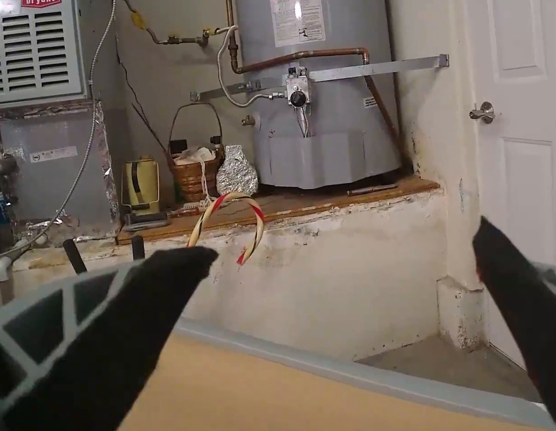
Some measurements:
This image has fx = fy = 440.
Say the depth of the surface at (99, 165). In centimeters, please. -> 148 cm
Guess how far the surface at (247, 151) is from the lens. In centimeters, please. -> 190 cm
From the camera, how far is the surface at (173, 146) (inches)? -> 71 in
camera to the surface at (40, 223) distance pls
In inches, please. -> 59 in
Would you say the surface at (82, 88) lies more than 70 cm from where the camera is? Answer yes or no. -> yes
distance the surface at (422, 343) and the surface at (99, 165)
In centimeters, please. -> 134 cm
